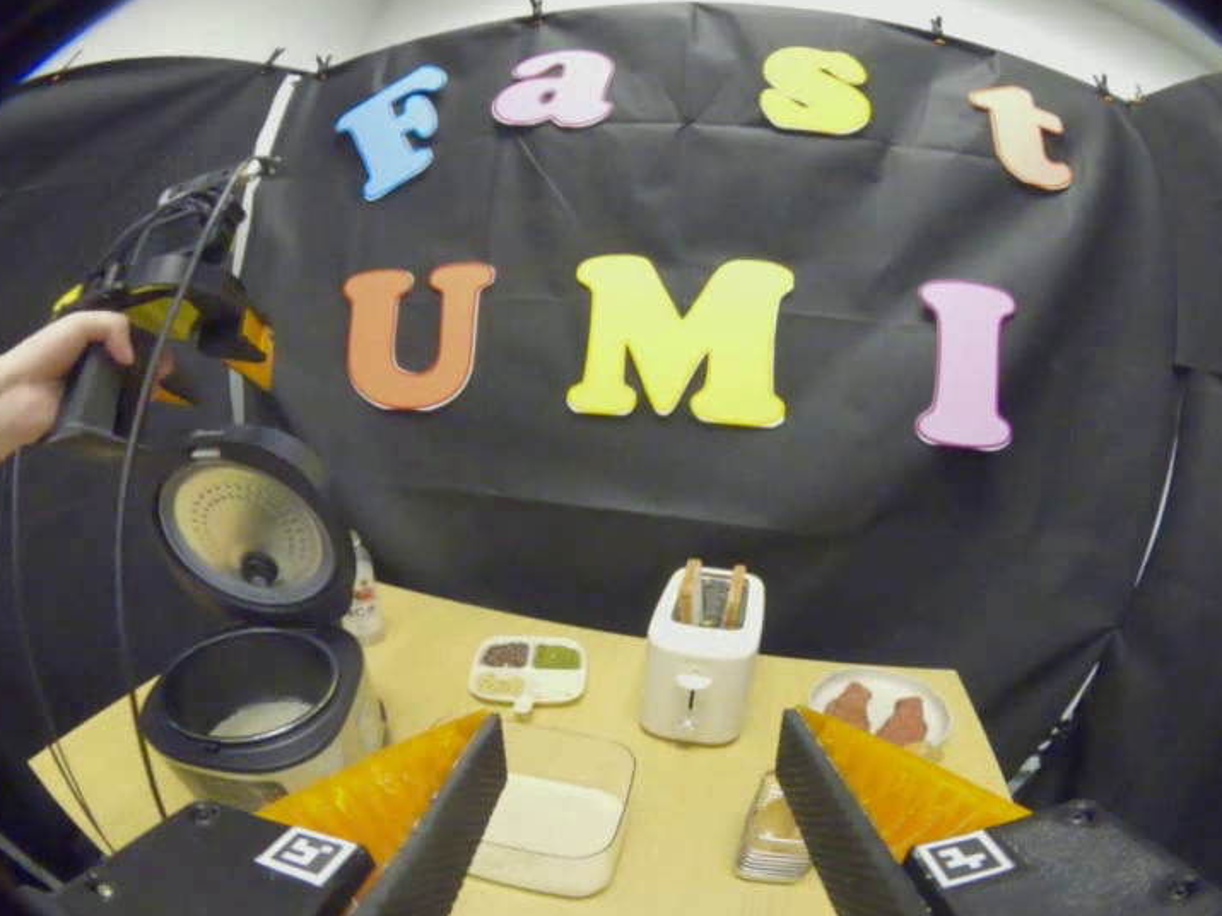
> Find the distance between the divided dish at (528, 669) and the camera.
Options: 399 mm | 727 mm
727 mm
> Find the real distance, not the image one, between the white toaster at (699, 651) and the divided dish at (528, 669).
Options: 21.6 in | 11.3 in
11.3 in
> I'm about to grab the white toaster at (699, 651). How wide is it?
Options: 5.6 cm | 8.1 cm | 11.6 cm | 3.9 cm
11.6 cm
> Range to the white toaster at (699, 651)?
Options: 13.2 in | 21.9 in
21.9 in
